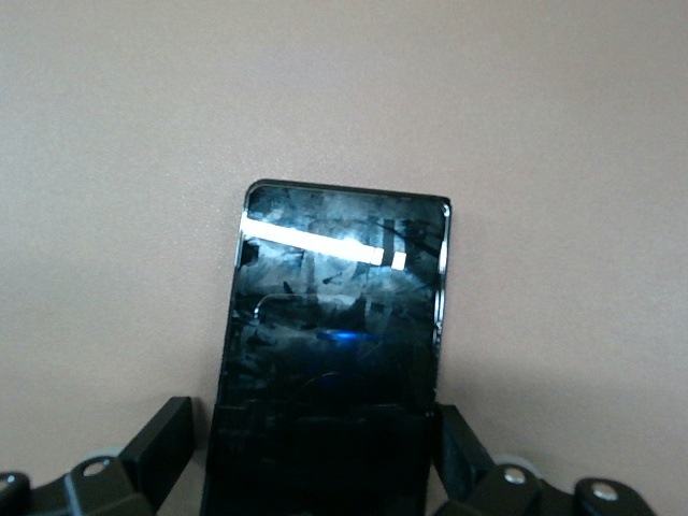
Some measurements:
Operator: Which side of the fingers is the black slab phone @ (332, 344) on, and how far over? A rough figure will do.
Robot: right by 6 mm
Operator: Tell me the up/down offset of the black slab phone @ (332, 344) relative to the end effector's line of sight in the wrist image. A rough figure will do.
Robot: up by 35 mm
